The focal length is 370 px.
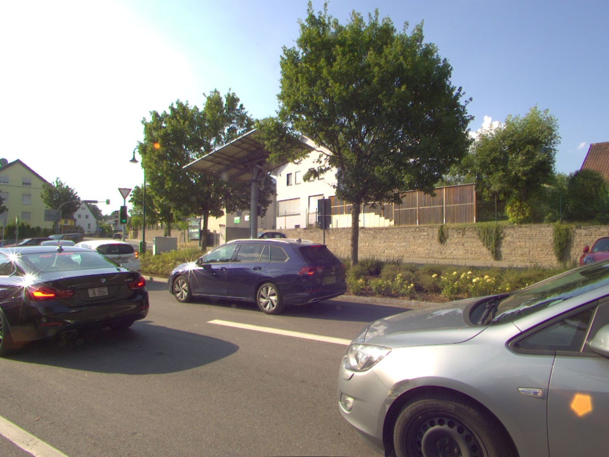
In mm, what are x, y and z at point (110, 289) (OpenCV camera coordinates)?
(-2748, 826, 5299)

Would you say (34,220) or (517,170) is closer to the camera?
(517,170)

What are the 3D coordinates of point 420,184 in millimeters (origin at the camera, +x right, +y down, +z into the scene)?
(3308, -1217, 10699)

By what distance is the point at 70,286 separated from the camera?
4.83 meters

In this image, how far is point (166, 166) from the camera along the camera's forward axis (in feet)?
53.0

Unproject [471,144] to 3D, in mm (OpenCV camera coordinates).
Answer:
(4273, -2057, 9532)

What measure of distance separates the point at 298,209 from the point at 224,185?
23905 mm

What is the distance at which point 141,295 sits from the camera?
559 cm

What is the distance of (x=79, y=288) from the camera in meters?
5.00

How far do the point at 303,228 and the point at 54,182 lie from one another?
39744 mm

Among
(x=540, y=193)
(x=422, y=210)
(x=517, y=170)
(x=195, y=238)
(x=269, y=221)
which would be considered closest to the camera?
(x=517, y=170)

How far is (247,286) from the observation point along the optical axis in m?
7.64

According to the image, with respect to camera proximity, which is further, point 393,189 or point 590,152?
point 590,152

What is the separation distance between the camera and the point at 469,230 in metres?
22.1

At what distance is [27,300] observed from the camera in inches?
182

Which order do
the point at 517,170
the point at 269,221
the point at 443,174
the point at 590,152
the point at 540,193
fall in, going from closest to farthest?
the point at 443,174 → the point at 517,170 → the point at 540,193 → the point at 590,152 → the point at 269,221

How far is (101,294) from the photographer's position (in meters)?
5.14

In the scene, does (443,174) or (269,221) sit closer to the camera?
(443,174)

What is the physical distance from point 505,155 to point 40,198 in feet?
222

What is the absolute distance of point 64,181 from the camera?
5592 cm

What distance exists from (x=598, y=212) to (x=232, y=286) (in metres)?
19.6

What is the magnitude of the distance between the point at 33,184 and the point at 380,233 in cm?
6045

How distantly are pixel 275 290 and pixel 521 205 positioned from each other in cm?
1925
